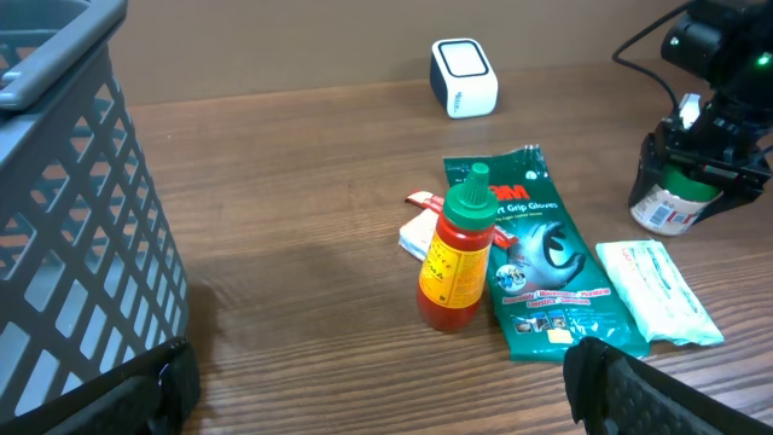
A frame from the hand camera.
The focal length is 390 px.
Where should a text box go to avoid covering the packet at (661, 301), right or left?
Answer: left
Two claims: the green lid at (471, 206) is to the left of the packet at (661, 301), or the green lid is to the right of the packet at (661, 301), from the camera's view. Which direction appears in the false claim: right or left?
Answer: right
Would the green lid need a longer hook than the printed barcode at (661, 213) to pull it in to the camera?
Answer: no
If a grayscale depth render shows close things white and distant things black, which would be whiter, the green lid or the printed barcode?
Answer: the green lid
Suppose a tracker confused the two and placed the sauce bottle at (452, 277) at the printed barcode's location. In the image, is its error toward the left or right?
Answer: right
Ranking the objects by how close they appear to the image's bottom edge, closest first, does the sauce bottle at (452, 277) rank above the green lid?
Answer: yes
